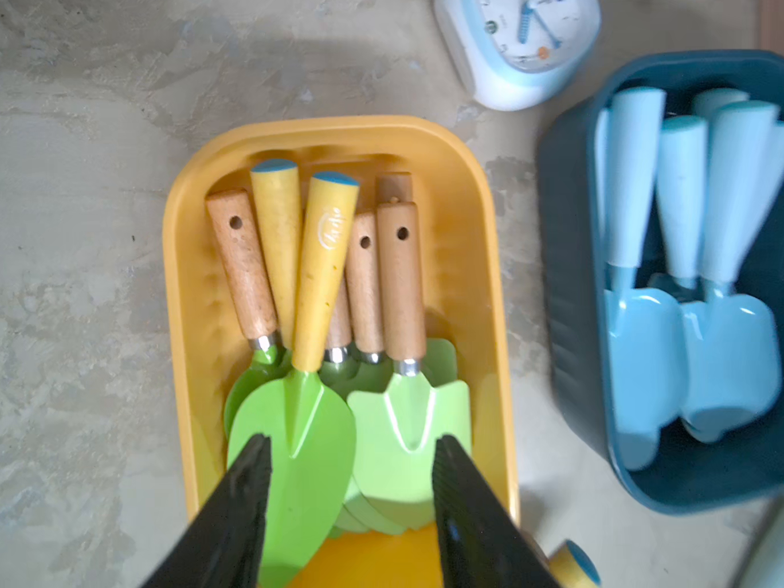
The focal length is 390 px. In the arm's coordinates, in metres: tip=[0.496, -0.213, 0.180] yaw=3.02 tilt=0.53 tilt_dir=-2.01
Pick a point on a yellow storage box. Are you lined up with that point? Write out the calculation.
Yellow storage box: at (181, 259)
Going straight down, the gripper lands at: (326, 344)
Offset right in the image ≈ -0.070 m
Offset up in the image ≈ 0.044 m
Image right, in the arm's axes = (cos(yaw), sin(yaw)) = (cos(3.02), sin(3.02)) = (-0.993, 0.121)
Image up, in the arm's axes = (-sin(yaw), cos(yaw)) = (-0.121, -0.993)
Move = offset right * image right + offset up * image up = -0.070 * (-0.993, 0.121) + 0.044 * (-0.121, -0.993) = (0.064, -0.052) m
Target = tip + move = (0.496, -0.213) + (0.064, -0.052) = (0.560, -0.265) m
Length of the move = sqrt(0.064^2 + (-0.052)^2) = 0.082 m
Lined up (within 0.02 m)? 0.082 >= 0.02, so no
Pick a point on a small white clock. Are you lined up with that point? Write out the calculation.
Small white clock: at (521, 15)
Going straight down, the gripper lands at: (326, 344)
Offset right in the image ≈ 0.115 m
Offset up in the image ≈ 0.179 m
Image right, in the arm's axes = (cos(yaw), sin(yaw)) = (cos(3.02), sin(3.02)) = (-0.993, 0.121)
Image up, in the arm's axes = (-sin(yaw), cos(yaw)) = (-0.121, -0.993)
Move = offset right * image right + offset up * image up = 0.115 * (-0.993, 0.121) + 0.179 * (-0.121, -0.993) = (-0.136, -0.164) m
Target = tip + move = (0.496, -0.213) + (-0.136, -0.164) = (0.360, -0.377) m
Length of the move = sqrt((-0.136)^2 + (-0.164)^2) = 0.213 m
Lined up (within 0.02 m)? 0.213 >= 0.02, so no
